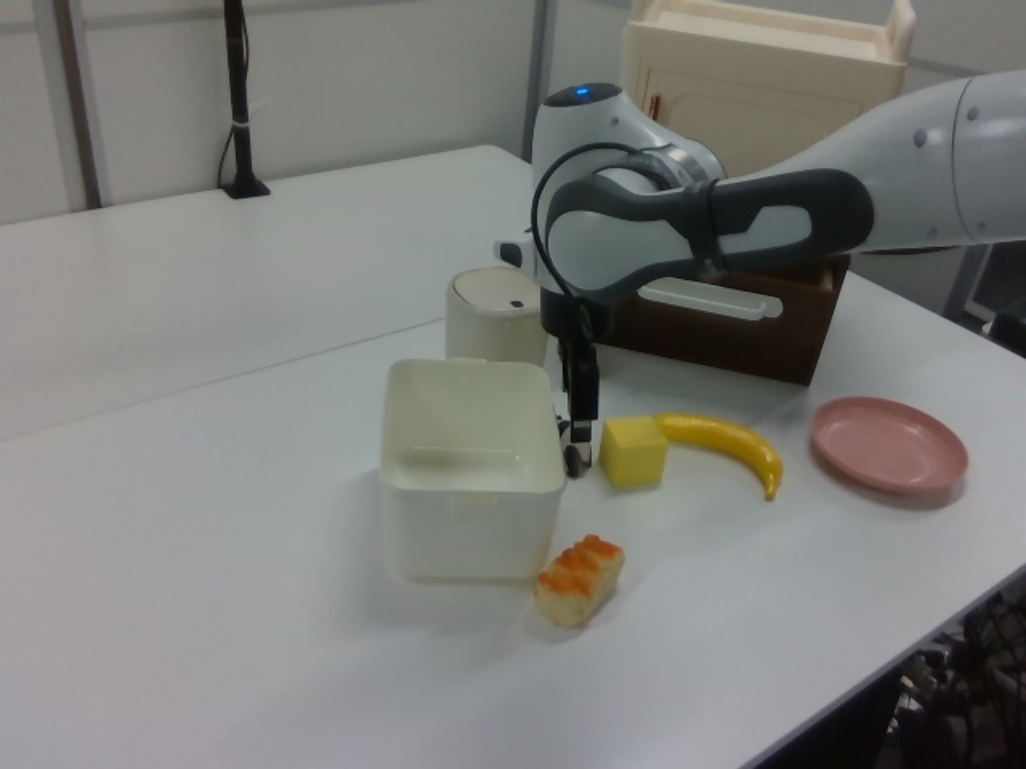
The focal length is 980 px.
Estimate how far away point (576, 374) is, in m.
0.93
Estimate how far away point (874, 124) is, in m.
0.65
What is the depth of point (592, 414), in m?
0.95
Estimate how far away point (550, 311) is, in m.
0.94
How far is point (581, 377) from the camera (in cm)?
92.8
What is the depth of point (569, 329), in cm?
93.4
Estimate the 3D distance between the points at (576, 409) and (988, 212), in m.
0.43
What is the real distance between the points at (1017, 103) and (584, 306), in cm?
42.2
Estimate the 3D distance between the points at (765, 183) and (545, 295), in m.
0.31
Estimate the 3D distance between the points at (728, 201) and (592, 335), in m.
0.28
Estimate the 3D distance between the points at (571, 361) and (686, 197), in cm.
28.7
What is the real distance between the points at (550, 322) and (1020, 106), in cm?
45.8
